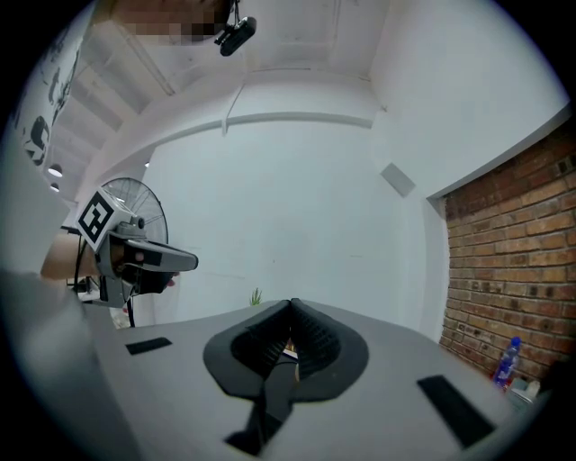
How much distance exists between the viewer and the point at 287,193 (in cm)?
91.1

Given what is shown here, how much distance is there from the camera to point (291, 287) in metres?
0.80

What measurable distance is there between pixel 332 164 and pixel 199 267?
4.074ft

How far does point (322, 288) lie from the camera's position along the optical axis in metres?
0.79

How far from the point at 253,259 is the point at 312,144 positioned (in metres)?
0.98

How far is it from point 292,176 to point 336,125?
681 millimetres

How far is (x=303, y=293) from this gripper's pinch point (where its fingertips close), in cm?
76.7

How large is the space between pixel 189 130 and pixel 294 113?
115.3cm

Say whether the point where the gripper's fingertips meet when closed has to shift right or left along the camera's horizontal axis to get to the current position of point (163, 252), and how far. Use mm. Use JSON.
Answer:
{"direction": "left", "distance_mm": 165}

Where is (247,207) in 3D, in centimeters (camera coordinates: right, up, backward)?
(-28.5, 15.8, -91.3)

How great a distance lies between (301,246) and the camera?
84.2 cm

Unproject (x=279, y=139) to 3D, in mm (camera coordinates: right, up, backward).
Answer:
(-80, 758, -1004)

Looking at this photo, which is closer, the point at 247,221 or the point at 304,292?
the point at 304,292

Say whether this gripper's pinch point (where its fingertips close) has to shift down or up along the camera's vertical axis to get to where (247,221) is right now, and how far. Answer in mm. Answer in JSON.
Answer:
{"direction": "up", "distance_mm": 110}

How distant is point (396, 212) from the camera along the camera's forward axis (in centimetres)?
83.7

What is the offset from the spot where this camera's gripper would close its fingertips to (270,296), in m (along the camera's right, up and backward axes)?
(-0.110, -0.364, -0.693)

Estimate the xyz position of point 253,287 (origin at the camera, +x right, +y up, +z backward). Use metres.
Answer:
(-0.228, -0.367, -0.817)

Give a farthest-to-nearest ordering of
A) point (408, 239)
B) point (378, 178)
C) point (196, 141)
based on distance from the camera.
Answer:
point (196, 141) > point (378, 178) > point (408, 239)

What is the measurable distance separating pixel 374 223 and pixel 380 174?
409 millimetres

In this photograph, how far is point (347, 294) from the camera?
765mm

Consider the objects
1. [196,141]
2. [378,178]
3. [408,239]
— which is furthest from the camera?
[196,141]

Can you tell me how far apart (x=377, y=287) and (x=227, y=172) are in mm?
1374

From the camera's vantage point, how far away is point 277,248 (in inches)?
33.46

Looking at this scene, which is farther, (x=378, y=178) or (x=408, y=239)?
(x=378, y=178)

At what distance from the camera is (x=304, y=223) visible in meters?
0.86

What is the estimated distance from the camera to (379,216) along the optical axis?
33.07 inches
